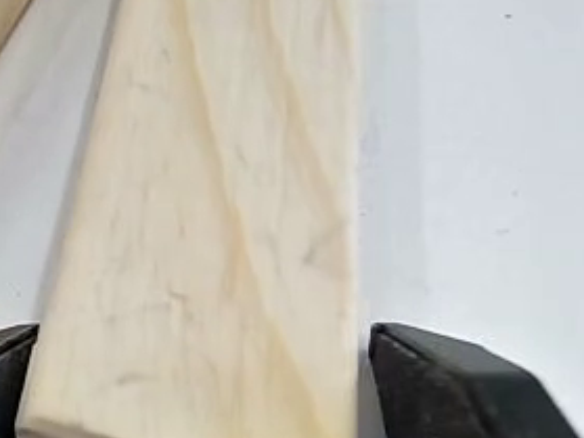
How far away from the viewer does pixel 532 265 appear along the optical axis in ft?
0.370

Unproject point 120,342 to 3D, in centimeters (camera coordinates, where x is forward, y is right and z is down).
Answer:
(7.8, -2.2, 1.6)

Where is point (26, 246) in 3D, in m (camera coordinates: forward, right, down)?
(0.105, -0.045, 0.004)

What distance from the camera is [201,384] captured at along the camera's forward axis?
0.077 m

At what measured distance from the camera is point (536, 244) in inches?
4.53

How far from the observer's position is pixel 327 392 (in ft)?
0.259

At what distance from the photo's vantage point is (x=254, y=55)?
0.107m

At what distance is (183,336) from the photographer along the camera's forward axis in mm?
80

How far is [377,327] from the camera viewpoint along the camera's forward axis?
0.316 ft

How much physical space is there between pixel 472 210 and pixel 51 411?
0.079 meters

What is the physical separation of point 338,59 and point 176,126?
3.0 centimetres

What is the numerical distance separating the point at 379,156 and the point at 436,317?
32 mm

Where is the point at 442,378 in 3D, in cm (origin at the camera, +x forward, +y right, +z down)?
(7.2, 1.7, 1.8)

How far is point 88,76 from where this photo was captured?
0.126 metres

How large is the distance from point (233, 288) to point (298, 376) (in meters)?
0.015

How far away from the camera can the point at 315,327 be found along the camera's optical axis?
0.084m

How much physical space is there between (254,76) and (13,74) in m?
0.052
